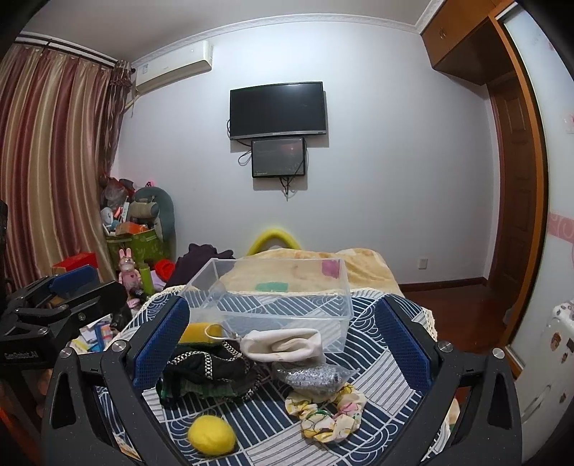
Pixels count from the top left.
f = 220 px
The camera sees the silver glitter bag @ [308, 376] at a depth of 8.0 in.
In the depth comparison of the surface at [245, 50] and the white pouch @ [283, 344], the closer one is the white pouch @ [283, 344].
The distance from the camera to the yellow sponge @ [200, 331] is 9.6 in.
